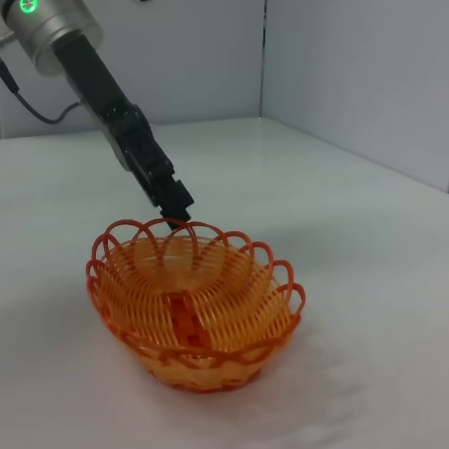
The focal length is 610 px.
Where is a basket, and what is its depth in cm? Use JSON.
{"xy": [192, 302], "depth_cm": 41.4}
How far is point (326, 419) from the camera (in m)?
0.319
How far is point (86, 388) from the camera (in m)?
0.341
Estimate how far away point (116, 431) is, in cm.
31.0
